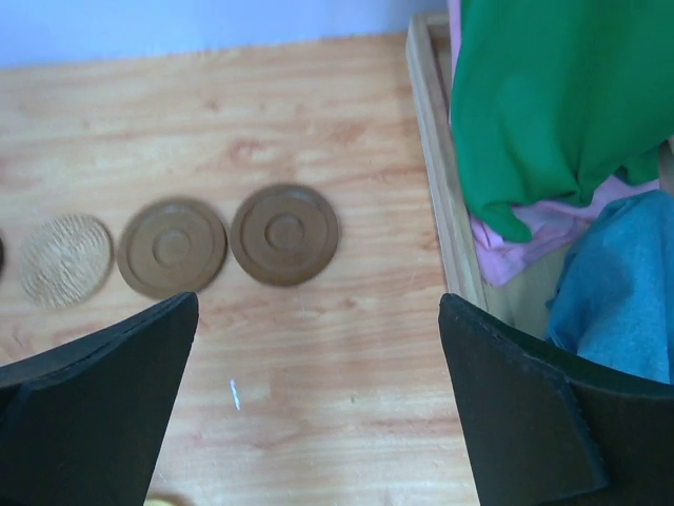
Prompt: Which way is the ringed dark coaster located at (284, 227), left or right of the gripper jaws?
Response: left

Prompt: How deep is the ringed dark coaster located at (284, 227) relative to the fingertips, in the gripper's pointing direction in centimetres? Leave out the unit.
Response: 20.6

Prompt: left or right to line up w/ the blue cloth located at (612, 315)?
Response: right

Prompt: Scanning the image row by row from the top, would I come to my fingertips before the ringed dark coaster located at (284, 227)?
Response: no

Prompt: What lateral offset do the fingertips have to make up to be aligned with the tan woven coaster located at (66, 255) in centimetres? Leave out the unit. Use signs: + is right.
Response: -26.8

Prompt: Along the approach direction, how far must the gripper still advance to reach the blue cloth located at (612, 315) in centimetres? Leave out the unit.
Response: 5.4

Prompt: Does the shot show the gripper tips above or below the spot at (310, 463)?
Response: above

